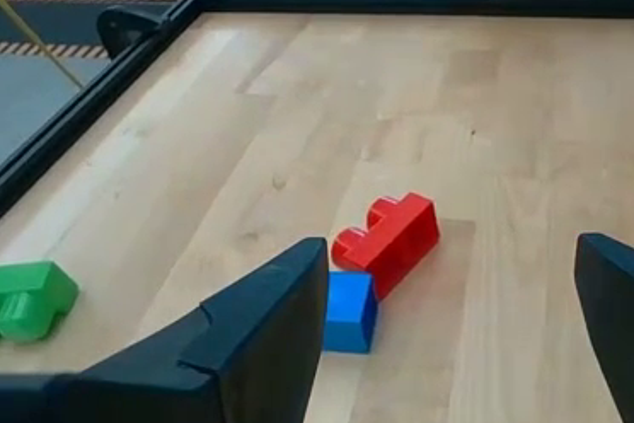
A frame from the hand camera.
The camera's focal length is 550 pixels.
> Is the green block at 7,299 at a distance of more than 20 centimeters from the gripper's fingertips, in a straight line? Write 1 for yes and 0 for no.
1
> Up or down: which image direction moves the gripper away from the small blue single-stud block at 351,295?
up
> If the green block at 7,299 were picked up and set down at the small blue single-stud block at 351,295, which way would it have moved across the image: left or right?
right
